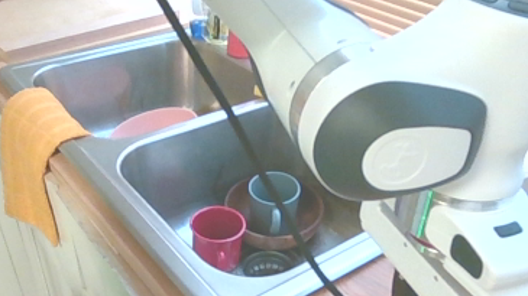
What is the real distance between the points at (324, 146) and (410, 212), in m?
0.125
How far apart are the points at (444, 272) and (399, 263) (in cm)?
6.0
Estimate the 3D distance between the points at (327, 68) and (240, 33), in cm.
8.6
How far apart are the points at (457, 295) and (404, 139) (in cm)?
16.6
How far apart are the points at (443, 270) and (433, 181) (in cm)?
12.7
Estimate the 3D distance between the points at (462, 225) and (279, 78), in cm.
16.5
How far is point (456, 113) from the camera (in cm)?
33.1
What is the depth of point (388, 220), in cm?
51.2
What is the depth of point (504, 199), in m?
0.396
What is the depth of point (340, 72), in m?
0.343
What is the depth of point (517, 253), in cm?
38.2
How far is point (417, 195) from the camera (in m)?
0.416
